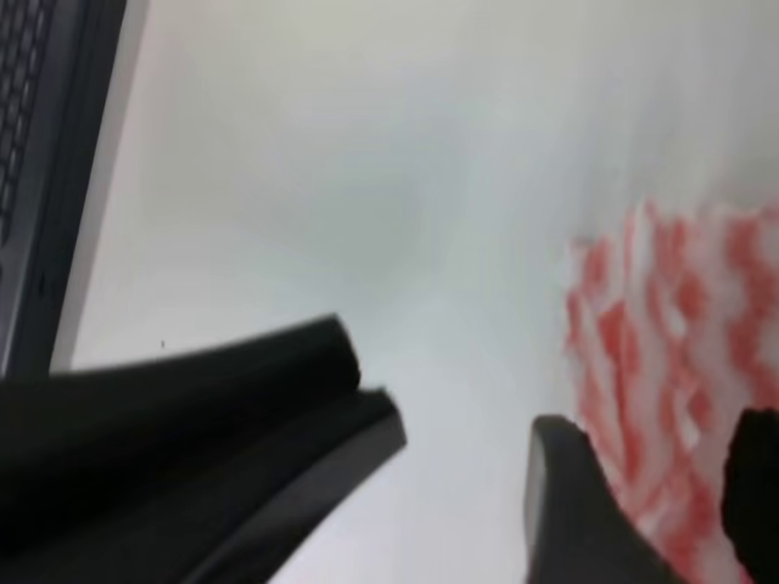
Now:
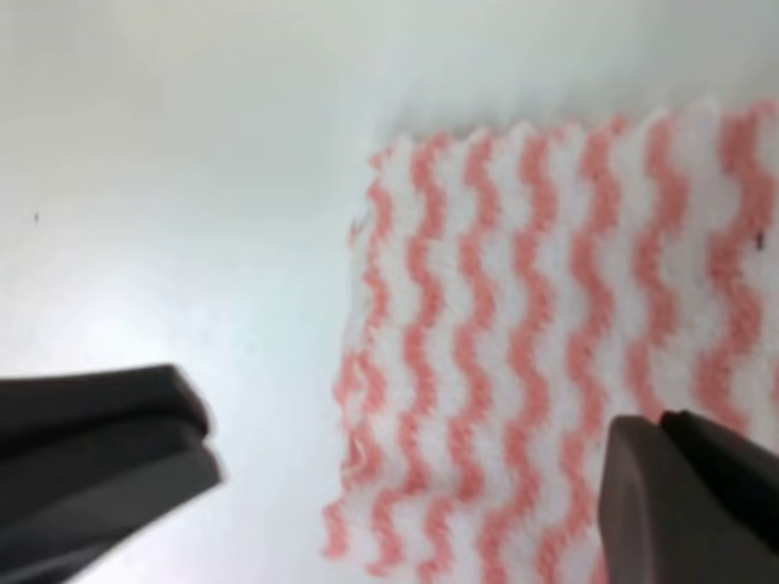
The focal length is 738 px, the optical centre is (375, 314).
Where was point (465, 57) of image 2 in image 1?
[637, 149]
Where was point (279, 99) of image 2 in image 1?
[420, 209]
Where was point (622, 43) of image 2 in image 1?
out of view
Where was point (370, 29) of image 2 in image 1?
[521, 131]
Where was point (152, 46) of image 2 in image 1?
[283, 169]
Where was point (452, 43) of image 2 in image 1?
[619, 135]
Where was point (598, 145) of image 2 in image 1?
out of view
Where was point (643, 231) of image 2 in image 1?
out of view
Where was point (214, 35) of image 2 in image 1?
[348, 153]
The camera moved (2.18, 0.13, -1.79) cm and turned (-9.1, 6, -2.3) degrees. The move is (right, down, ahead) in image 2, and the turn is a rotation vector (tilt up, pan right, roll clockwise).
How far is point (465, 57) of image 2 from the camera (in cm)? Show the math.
Same point in image 1: (637, 149)
Lens distortion: small
Corrected for the turn = (637, 149) rotated by (9.1, -6, 2.3) degrees = (572, 37)
Parallax in x = 572 − 465 = 107 px
Pixels from centre = 572 − 375 = 197 px
Depth = (focal length × move right − pixels from centre × move ahead) ÷ parallax = (738 × 2.18 − 197 × (-1.79)) ÷ 107 = (1608.84 − (-352.63)) ÷ 107 = 1961.47 ÷ 107 = 18.3 cm
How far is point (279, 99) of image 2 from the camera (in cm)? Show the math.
Same point in image 1: (420, 209)
Lens distortion: small
Corrected for the turn = (420, 209) rotated by (9.1, -6, 2.3) degrees = (349, 86)
Parallax in x = 349 − 279 = 70 px
Pixels from centre = 349 − 375 = -26 px
Depth = (focal length × move right − pixels from centre × move ahead) ÷ parallax = (738 × 2.18 − (-26) × (-1.79)) ÷ 70 = (1608.84 − 46.54) ÷ 70 = 1562.3 ÷ 70 = 22.3 cm
